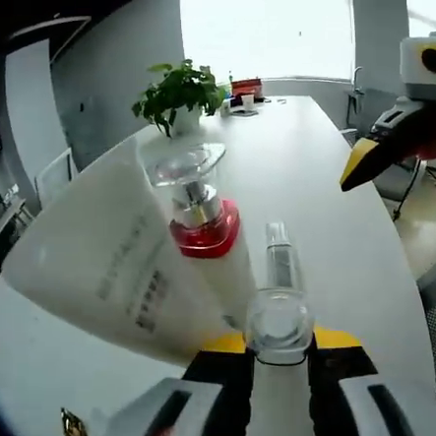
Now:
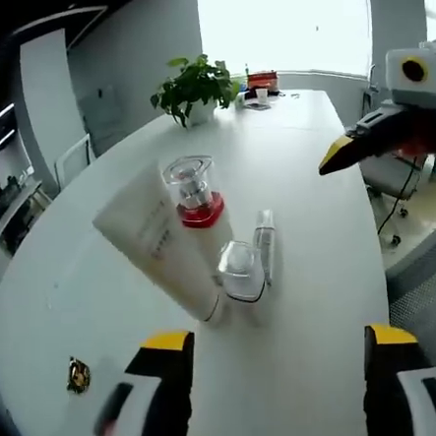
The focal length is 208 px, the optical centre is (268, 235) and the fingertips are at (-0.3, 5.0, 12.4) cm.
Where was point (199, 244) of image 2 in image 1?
[206, 280]
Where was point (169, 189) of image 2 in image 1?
[156, 194]
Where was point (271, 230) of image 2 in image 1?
[287, 247]
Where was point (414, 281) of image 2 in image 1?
out of view
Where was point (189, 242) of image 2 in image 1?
[194, 282]
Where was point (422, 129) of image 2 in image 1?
out of view
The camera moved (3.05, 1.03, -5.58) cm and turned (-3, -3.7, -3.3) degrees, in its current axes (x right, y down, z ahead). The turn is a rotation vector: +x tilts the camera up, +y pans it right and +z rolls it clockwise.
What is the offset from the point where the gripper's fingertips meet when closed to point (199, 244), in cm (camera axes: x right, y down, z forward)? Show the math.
In image 1: (206, 280)
Lens distortion: small
Without the rotation = (206, 280) rotated by (3, 3.7, 3.3) degrees = (219, 265)
Parallax in y = 265 - 244 = 21 px
Pixels from centre = 265 - 235 = 30 px
Depth = (focal length * move down - pixels from centre * move ahead) / parallax = (208 * 1.03 - 30 * (-5.58)) / 21 = (214.24 - (-167.4)) / 21 = 381.64 / 21 = 18.2 cm
Right of the camera ≈ -6.3 cm
Down from the camera ≈ 0.9 cm
Offset = (right, down, depth) - fingertips = (-6.3, 0.9, 18.2) - (-0.3, 5.0, 12.4) = (-6.0, -4.1, 5.8) cm
Would the fingertips close on that exact spot? no
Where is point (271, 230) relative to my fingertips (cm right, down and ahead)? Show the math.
In image 1: (287, 247)
Lens distortion: small
Without the rotation = (287, 247) rotated by (3, 3.7, 3.3) degrees = (300, 238)
Parallax in x = 300 - 271 = 29 px
Pixels from centre = 300 - 268 = 32 px
Depth = (focal length * move right - pixels from centre * move ahead) / parallax = (208 * 3.05 - 32 * (-5.58)) / 29 = (634.4 - (-178.56)) / 29 = 812.96 / 29 = 28.0 cm
Right of the camera = (x - centre x) * depth / focal length = (271 - 268) * 28.0 / 208 = 0.4 cm
Down from the camera = (y - centre y) * depth / focal length = (230 - 235) * 28.0 / 208 = -0.7 cm
Offset = (right, down, depth) - fingertips = (0.4, -0.7, 28.0) - (-0.3, 5.0, 12.4) = (0.7, -5.7, 15.6) cm
Would the fingertips close on that exact spot? no
